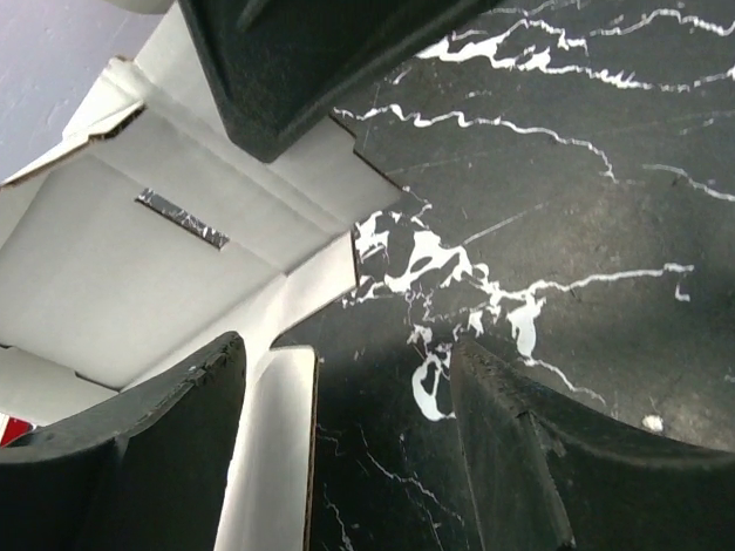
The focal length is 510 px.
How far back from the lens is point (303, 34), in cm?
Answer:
9.3 cm
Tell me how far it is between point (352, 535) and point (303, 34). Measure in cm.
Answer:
15.1 cm
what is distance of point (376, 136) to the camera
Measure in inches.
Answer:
9.6 in
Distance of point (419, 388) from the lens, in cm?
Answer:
17.5 cm
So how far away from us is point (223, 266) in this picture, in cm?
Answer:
16.9 cm
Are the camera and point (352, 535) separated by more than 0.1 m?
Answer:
Yes
